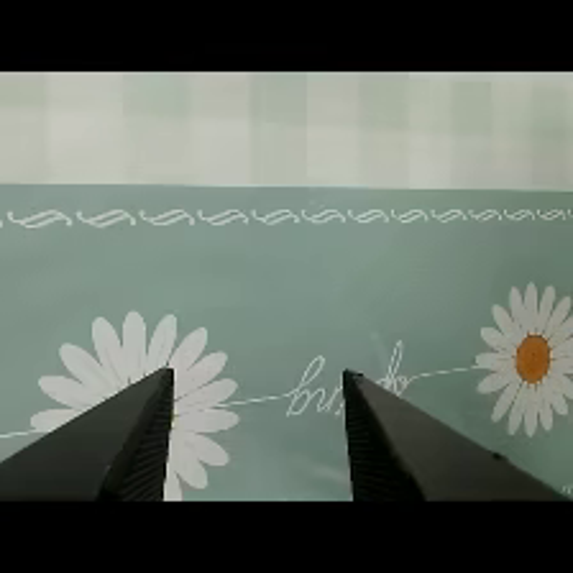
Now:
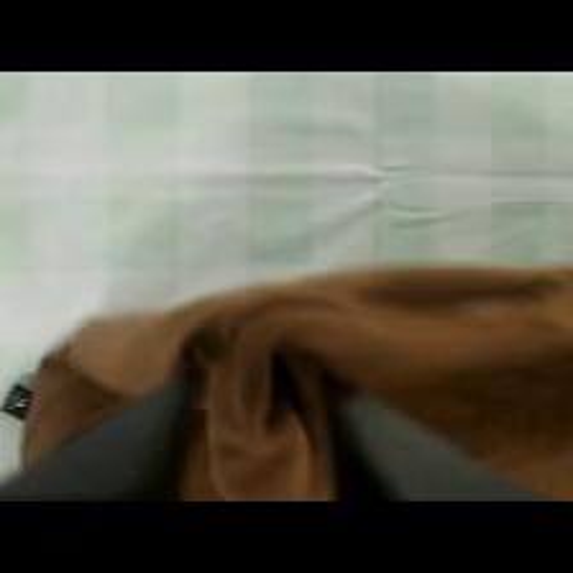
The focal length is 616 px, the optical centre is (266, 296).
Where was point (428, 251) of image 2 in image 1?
out of view
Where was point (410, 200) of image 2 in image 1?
out of view
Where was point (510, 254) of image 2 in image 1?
out of view
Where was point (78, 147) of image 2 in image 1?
out of view
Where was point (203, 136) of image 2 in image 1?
out of view
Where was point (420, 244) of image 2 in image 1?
out of view
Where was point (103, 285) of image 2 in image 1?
out of view
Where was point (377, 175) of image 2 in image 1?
out of view
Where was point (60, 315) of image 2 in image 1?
out of view
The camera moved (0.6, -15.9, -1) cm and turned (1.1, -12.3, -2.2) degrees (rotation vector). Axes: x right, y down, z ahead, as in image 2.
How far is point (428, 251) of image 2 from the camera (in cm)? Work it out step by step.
In image 1: out of view, so can't triangulate
Estimated depth ≈ 37.6 cm
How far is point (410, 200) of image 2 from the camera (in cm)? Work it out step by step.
In image 1: out of view, so can't triangulate
Estimated depth ≈ 37.2 cm
